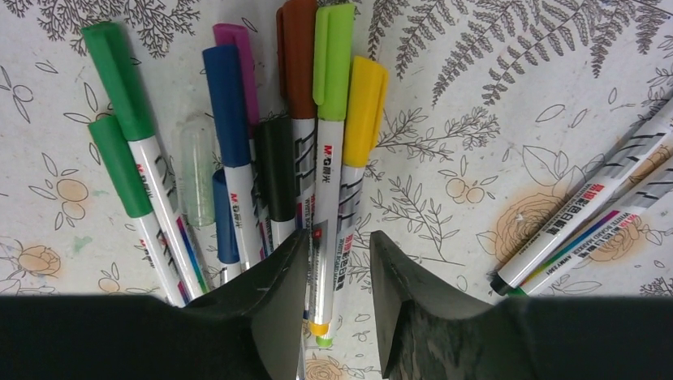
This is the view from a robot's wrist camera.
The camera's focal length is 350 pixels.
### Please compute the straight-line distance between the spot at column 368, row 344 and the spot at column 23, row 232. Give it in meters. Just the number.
0.177

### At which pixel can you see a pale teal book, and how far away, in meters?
not in view

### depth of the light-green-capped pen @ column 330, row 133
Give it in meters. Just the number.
0.133

